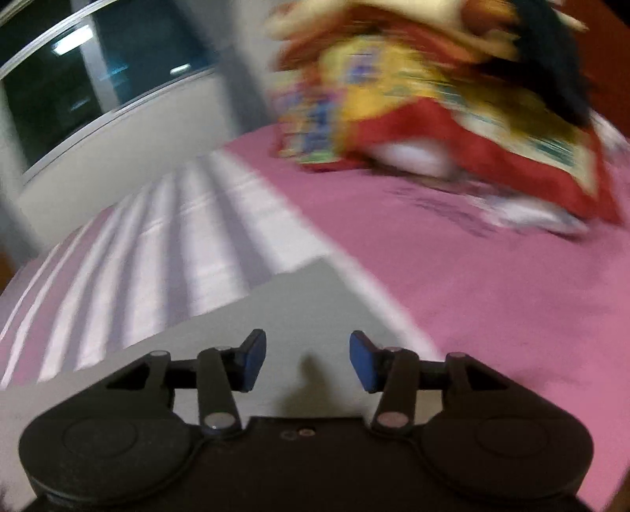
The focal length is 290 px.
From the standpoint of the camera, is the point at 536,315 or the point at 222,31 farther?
the point at 222,31

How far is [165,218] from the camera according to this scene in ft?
1.854

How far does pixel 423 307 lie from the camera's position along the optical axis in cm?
22.2

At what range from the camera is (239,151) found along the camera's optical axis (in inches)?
35.40

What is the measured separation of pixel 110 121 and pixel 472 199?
6.792 ft

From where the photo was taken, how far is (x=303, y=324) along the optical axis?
0.236m

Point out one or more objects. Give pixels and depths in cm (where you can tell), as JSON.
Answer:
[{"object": "window", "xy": [79, 79]}, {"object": "pants", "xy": [307, 311], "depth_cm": 24.6}]

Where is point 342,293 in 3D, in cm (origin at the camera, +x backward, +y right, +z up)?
(-25.4, 2.9, -2.3)

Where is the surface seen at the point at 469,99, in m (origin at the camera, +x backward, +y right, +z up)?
(-0.305, 0.219, 0.228)

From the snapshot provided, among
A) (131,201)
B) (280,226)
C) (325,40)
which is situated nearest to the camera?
(280,226)

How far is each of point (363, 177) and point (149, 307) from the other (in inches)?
14.59

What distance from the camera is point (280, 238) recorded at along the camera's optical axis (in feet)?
1.180

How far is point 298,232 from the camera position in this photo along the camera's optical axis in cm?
35.7

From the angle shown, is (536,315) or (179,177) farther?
(179,177)

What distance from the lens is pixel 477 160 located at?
1.066 feet

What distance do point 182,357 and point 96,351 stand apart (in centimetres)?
14.9

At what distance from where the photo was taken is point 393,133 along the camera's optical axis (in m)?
0.378

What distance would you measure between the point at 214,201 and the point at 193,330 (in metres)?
0.345
